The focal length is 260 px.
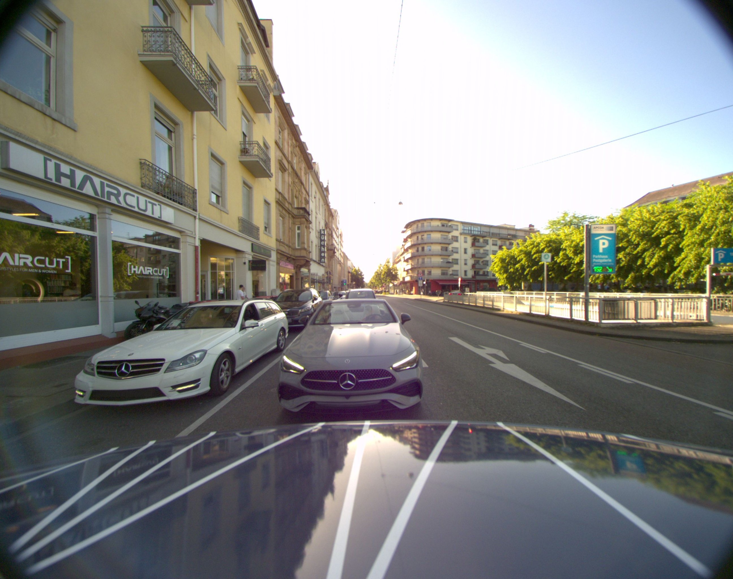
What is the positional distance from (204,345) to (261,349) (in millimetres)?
1487

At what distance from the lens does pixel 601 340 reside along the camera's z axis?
27.8 ft

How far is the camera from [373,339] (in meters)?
3.73

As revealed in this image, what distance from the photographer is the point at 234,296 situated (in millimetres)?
14354

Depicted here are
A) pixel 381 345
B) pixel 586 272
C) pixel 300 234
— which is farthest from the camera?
pixel 300 234

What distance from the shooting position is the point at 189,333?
5.40m

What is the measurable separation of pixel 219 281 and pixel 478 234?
210 ft

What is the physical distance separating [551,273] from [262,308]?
2965 centimetres

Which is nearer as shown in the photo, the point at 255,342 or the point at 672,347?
the point at 255,342

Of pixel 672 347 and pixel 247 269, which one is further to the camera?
pixel 247 269

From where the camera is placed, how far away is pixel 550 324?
36.8 feet

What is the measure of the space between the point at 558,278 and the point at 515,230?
2026 inches

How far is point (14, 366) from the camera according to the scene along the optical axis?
16.0 ft

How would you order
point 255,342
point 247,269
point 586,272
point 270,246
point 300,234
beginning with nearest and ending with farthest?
point 255,342
point 586,272
point 247,269
point 270,246
point 300,234

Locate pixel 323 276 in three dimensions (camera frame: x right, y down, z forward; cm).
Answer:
(-668, -235, 3896)

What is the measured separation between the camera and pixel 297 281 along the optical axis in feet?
84.0

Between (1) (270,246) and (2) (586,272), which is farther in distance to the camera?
(1) (270,246)

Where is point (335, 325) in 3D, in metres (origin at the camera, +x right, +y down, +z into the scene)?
(-0.70, 0.71, 5.47)

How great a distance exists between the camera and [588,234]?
1026 cm

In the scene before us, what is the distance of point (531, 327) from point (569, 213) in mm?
41691

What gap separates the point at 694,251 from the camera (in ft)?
47.6

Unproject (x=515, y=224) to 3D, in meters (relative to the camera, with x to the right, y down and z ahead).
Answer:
(44.77, -20.61, 78.07)

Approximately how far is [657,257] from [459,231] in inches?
1915
